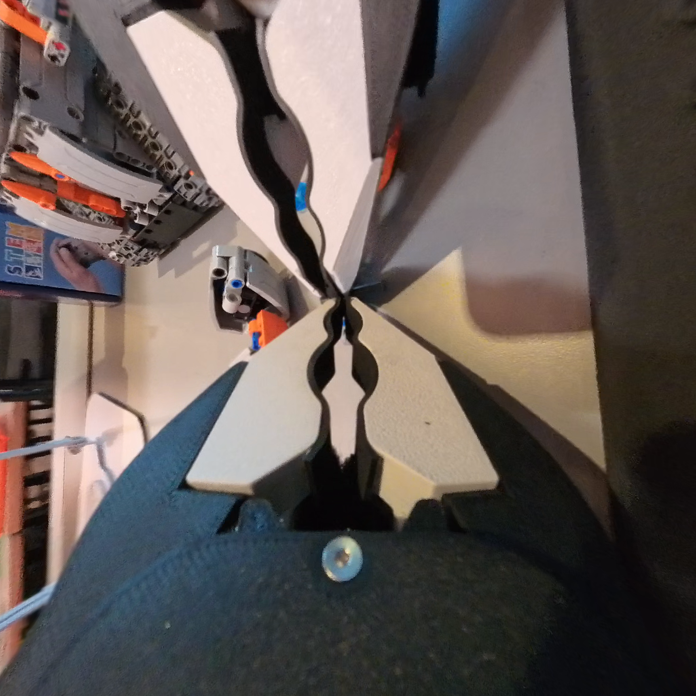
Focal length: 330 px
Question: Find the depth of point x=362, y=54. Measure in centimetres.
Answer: Depth: 7.5 cm.

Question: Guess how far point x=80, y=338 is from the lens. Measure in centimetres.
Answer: Point x=80, y=338 sits about 43.9 cm away.

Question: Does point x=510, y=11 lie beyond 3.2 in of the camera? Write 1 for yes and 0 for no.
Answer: 1

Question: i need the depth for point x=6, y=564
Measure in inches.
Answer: About 49.6 in from the camera.

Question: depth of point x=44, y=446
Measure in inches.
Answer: Roughly 12.8 in from the viewpoint.

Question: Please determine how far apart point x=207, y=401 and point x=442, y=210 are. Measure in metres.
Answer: Estimated: 0.116 m.

